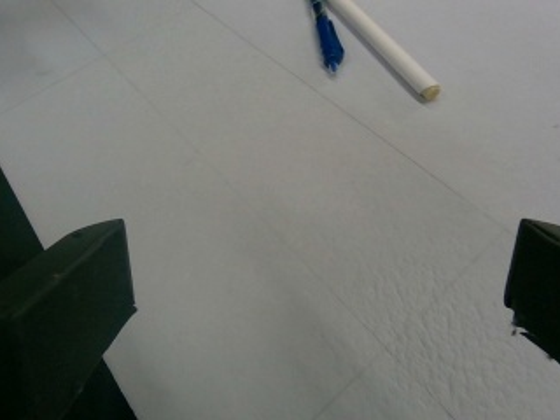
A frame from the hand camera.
Q1. The surface at (363, 123) closer than 20 in to the lens?
A1. yep

Q2. whats closer to the camera the surface at (58, 335) or the surface at (541, 63)
A2. the surface at (58, 335)

Q3. Quick one: depth of the surface at (41, 226)?
A3. 9.2 in

Q4. Depth-wise, the surface at (226, 170) or the surface at (427, 273): which comes first?
A4. the surface at (427, 273)

Q5. Based on this photo, what's the distance between the surface at (58, 335) and the surface at (427, 273)?
A5. 6.9 in

Q6. Checking: how far is the surface at (41, 226) from the surface at (363, 123)?
A6. 8.4 in

Q7. how far is it the surface at (226, 170) to the surface at (146, 207)
A7. 2.1 in

Q8. At what distance from the camera does the surface at (146, 207) appear?
A8. 9.2 in

